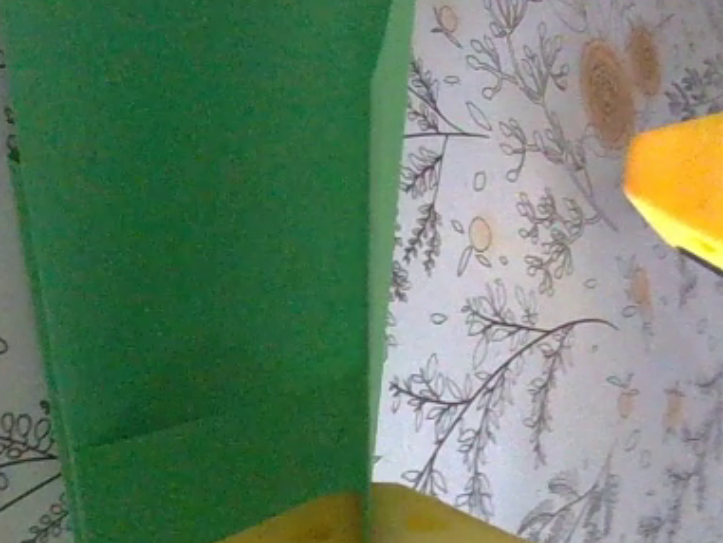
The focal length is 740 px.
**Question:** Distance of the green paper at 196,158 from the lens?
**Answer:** 12.3 centimetres

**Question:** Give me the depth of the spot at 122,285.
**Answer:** 11.4 centimetres

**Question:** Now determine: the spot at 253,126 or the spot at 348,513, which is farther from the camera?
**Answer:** the spot at 253,126

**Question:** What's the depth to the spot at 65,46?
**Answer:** 11.0 centimetres

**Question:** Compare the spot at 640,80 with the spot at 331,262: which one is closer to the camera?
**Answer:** the spot at 331,262

